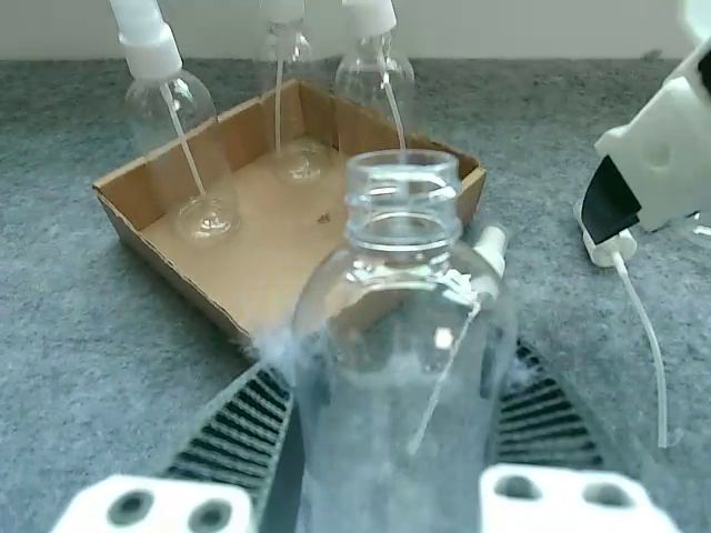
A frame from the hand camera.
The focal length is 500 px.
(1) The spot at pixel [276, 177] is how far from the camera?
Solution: About 0.333 m.
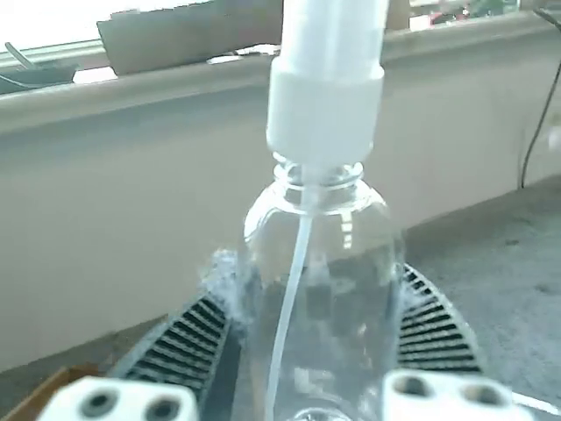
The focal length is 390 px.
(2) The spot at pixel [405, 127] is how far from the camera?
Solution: About 0.547 m.
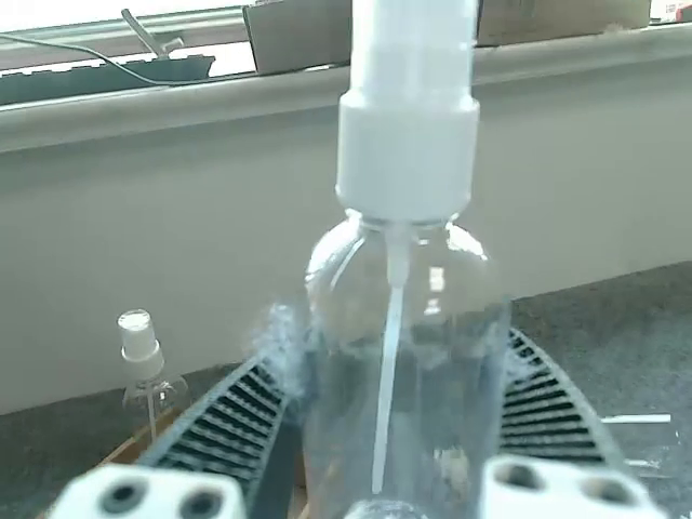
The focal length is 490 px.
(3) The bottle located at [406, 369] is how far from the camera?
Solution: About 0.098 m.
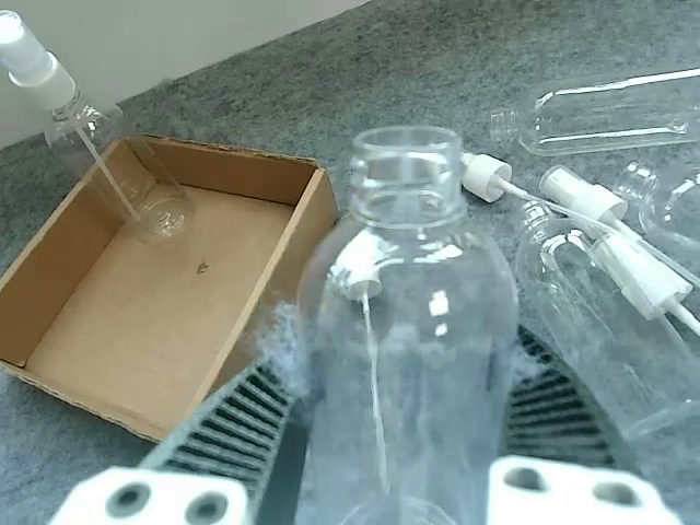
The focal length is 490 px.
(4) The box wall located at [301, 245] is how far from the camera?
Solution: About 0.259 m.
